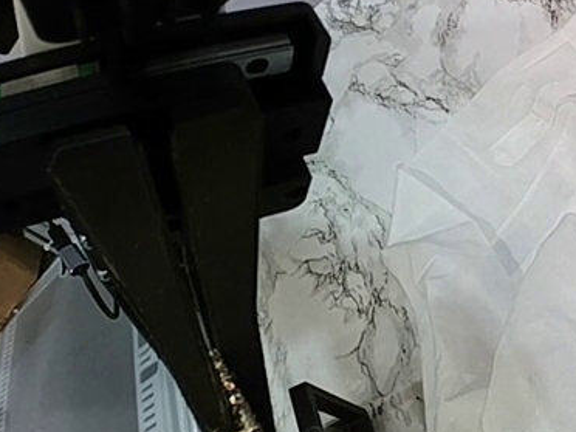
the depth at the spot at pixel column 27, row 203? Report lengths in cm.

12.2 cm

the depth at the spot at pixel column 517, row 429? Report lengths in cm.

16.8 cm

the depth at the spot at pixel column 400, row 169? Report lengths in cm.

37.2 cm

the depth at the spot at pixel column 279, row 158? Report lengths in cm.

15.5 cm

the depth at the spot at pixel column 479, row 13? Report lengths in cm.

41.0 cm

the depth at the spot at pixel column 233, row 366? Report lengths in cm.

10.1 cm

